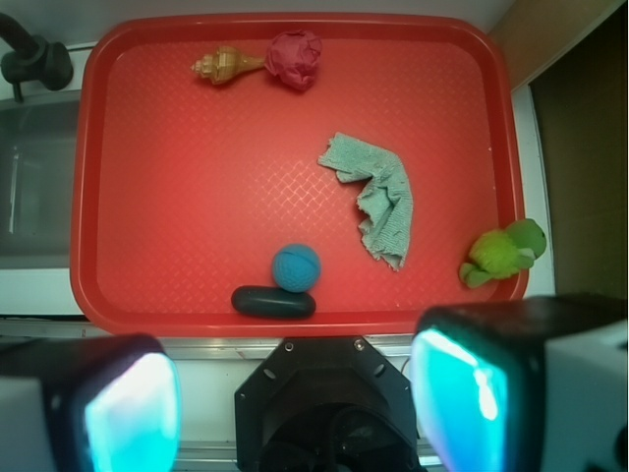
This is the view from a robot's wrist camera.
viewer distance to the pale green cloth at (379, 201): 282 mm
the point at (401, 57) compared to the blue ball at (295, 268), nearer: the blue ball at (295, 268)
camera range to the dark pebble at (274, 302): 268 mm
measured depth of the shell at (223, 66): 283 mm
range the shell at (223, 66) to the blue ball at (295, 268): 190 mm
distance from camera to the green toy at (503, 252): 268 mm
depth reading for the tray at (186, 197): 295 mm
